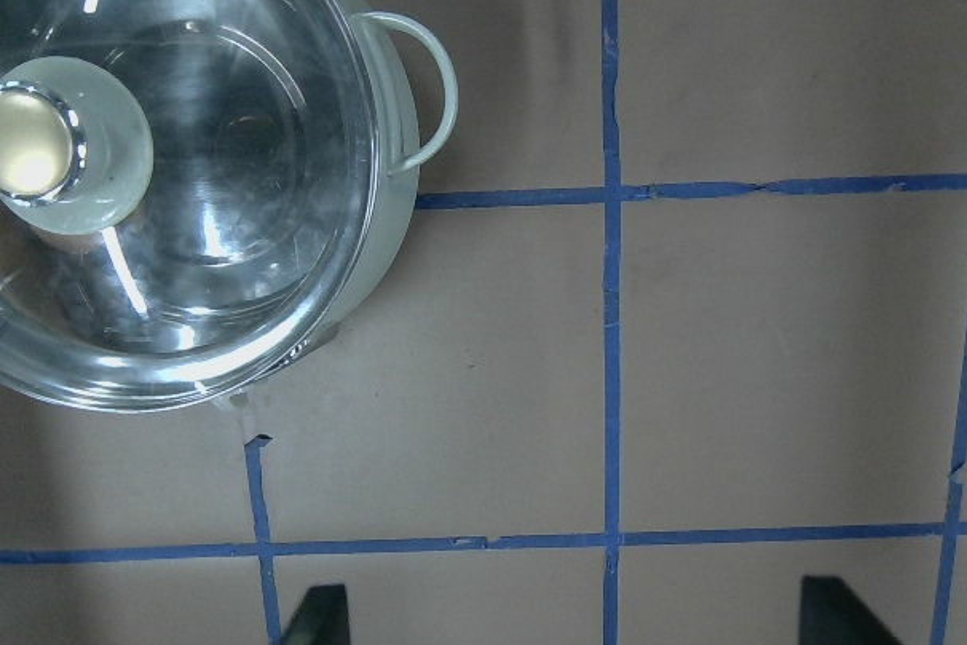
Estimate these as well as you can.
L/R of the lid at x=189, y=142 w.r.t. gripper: Left
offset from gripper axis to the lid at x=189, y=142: Left by 20 centimeters / up by 14 centimeters
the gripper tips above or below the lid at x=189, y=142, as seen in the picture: Below
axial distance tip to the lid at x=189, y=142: 28 centimeters
